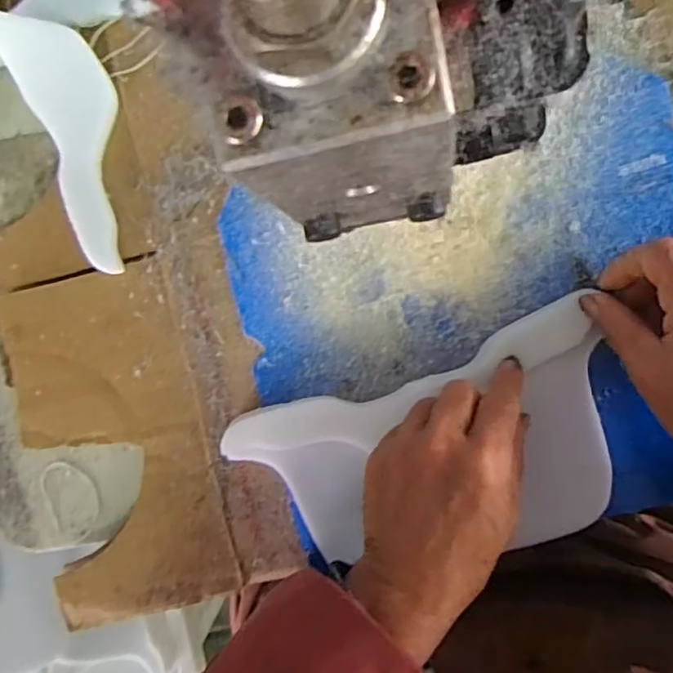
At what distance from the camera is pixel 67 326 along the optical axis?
0.42m

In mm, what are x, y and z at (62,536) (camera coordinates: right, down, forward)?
(-203, 148, 444)

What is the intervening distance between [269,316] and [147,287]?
0.09 metres

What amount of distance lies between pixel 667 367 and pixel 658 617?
18.0cm

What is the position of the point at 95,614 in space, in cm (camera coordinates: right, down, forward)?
(-16.5, 19.1, 41.3)

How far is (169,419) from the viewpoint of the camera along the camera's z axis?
0.42 m

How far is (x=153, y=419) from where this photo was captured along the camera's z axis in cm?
42.1

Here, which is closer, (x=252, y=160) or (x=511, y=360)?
(x=252, y=160)

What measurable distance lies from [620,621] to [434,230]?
0.28 meters

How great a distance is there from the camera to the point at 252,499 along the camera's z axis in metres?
0.42

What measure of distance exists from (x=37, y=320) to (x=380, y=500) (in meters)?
0.27

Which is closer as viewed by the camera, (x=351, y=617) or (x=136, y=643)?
(x=351, y=617)

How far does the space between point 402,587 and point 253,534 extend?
5.61 inches

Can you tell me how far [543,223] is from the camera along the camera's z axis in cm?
38.1

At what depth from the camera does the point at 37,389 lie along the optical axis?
17.08 inches

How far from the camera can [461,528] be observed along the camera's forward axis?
0.985 feet

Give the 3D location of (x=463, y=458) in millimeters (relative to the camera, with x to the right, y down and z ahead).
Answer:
(65, 62, 305)

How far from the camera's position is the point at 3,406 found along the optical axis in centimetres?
45.1

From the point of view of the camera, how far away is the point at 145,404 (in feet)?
1.38

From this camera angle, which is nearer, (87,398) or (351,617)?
(351,617)

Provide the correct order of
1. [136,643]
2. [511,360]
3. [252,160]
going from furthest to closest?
[136,643] → [511,360] → [252,160]

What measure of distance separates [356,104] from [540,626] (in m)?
0.40

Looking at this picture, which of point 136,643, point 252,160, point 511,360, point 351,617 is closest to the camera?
point 252,160
